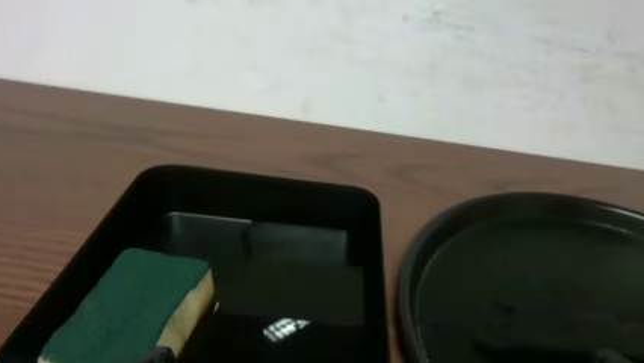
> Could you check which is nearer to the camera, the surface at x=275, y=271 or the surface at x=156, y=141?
the surface at x=275, y=271
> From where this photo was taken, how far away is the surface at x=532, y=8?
approx. 513 mm
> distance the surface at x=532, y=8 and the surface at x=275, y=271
approx. 392 mm
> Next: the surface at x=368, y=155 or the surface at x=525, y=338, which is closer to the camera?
the surface at x=525, y=338
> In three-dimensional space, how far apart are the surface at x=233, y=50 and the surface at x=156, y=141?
approx. 134 mm
